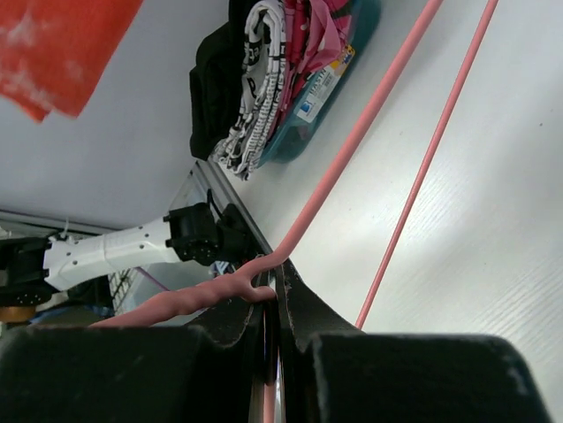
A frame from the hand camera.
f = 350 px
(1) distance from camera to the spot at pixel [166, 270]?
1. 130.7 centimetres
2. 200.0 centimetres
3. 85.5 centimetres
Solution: 3.
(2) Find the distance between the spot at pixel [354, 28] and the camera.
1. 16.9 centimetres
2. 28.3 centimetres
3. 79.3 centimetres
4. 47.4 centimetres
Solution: 4.
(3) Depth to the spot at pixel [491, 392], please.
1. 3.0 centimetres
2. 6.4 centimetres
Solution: 1.
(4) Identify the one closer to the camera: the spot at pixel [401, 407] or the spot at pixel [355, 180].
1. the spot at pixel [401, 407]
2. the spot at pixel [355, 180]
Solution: 1.
